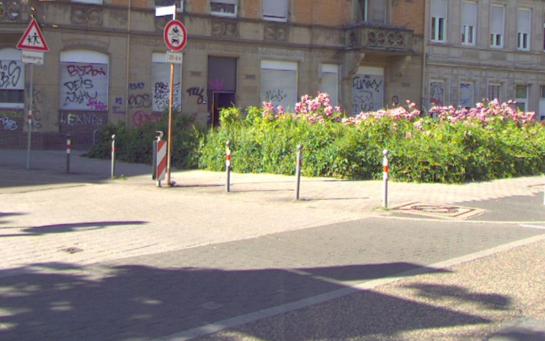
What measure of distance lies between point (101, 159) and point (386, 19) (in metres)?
15.7

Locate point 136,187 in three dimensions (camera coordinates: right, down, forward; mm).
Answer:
(-2607, 321, 12488)

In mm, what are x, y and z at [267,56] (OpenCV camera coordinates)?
(-203, -4311, 26070)

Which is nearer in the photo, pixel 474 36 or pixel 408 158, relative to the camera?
pixel 408 158

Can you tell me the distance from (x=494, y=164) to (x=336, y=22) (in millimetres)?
12414

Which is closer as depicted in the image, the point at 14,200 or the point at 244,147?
the point at 14,200

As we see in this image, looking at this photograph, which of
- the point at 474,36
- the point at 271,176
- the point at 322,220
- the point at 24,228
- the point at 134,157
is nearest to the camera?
the point at 24,228

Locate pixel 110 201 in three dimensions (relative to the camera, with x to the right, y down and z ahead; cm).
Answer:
(-263, 49, 1052)

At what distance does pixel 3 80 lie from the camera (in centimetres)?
2151

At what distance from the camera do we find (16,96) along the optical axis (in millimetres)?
21576

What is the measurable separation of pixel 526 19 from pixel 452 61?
5.24 metres

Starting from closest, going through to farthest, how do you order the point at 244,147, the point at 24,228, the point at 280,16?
the point at 24,228
the point at 244,147
the point at 280,16

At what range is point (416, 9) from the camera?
29.5 metres

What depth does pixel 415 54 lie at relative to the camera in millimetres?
29652

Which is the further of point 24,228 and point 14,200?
point 14,200

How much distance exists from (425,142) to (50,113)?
12535 mm

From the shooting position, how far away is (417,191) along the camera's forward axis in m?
12.9

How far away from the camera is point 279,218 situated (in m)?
9.56

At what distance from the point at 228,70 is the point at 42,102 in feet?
24.2

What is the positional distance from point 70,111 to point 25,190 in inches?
431

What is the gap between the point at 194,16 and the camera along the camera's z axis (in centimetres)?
2411

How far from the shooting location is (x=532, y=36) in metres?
33.9

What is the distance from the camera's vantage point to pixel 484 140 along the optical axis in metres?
16.9
